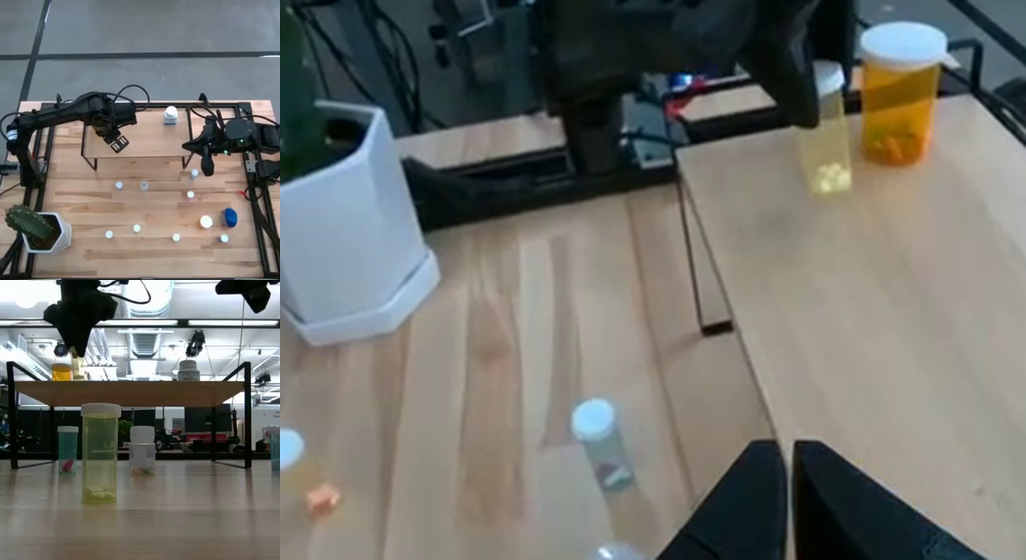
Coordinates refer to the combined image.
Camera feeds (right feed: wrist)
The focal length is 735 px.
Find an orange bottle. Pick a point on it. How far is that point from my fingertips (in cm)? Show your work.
Where the fingertips would meet: pixel (805, 483), depth ≈ 10.9 cm
Orange bottle: pixel (901, 93), depth ≈ 38.9 cm
Forward = object depth − fingertip depth = 38.9 − 10.9 = 28.0 cm
Right of the fingertips ≈ 7.8 cm
Down from the fingertips ≈ -15.9 cm
Total distance = √(forward² + right² + down²) = √(28.0² + 7.8² + (-15.9)²) = 33.1 cm
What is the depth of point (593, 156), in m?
0.67
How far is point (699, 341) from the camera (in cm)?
54.2
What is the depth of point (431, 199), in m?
0.66
